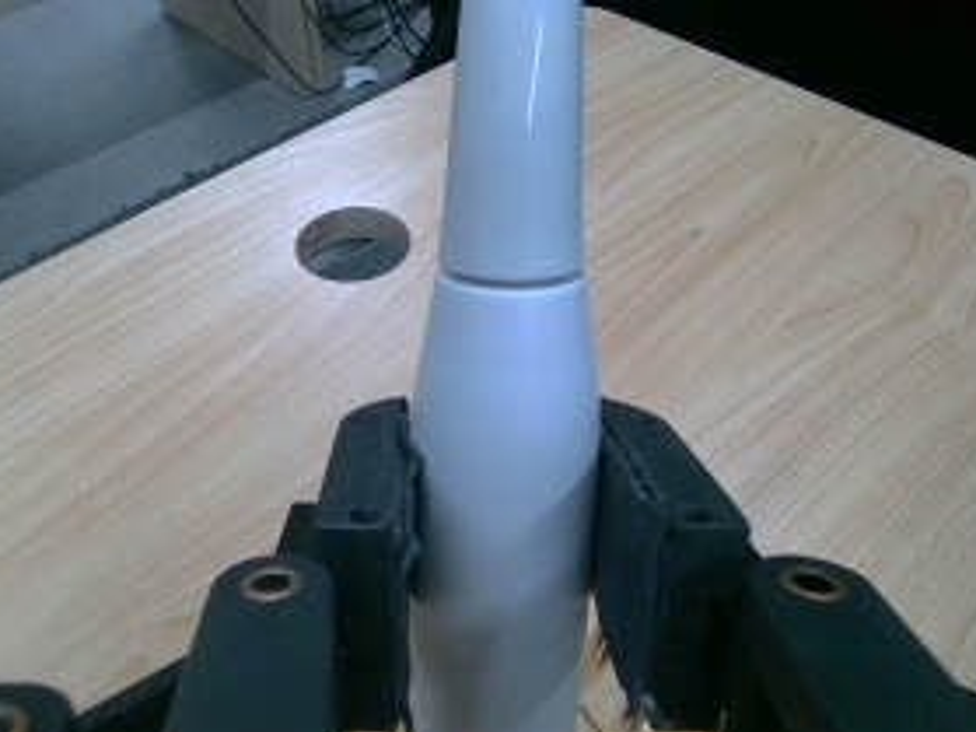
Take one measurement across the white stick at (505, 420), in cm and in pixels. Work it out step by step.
Physical size ≈ 2.2 cm
Edges: (414, 420), (596, 420)
Size in pixels = 596 − 414 = 182 px
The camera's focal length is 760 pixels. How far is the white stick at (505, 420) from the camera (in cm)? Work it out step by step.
Distance from the camera = focal length × physical size ÷ size in pixels = 760 × 2.2 ÷ 182 = 9.2 cm
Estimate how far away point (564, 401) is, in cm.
8.9
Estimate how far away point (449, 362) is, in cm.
8.9
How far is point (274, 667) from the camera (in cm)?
6.0
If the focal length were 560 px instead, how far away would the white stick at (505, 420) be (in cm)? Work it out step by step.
Distance from the camera = focal length × physical size ÷ size in pixels = 560 × 2.2 ÷ 182 = 6.8 cm
